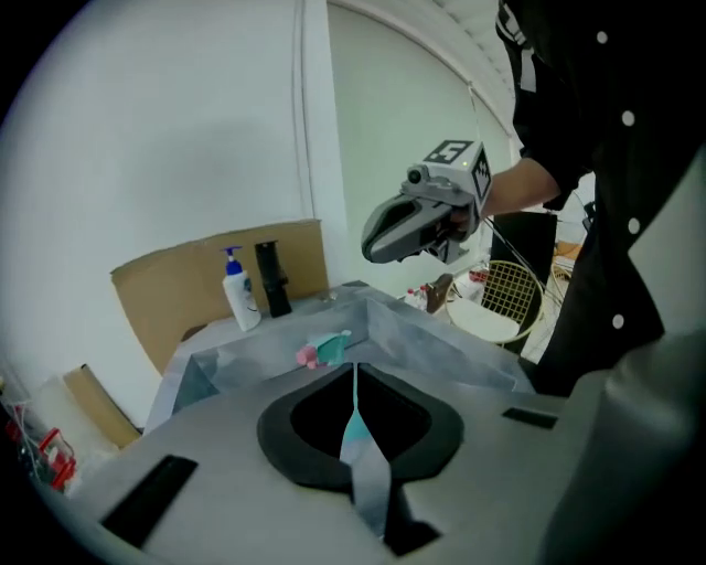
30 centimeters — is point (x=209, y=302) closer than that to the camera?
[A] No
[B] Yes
[A]
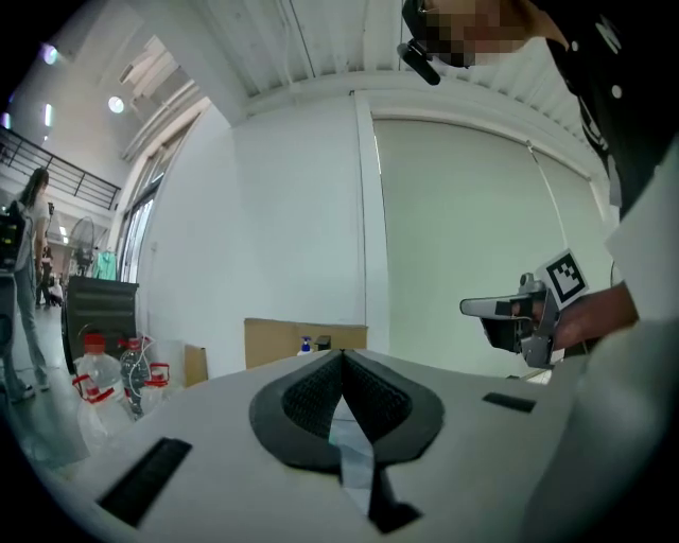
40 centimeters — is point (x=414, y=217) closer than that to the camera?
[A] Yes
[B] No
[B]
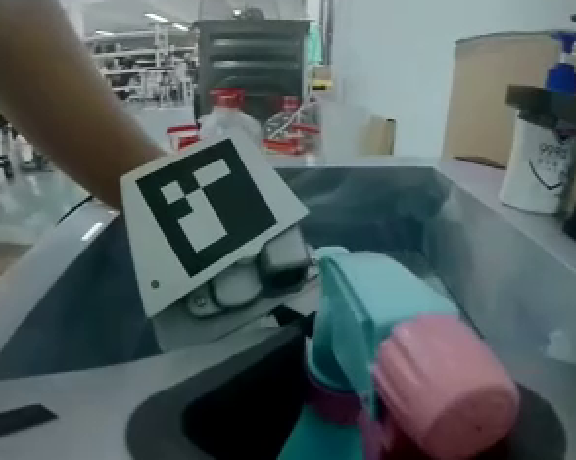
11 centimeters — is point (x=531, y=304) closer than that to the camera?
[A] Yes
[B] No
[B]
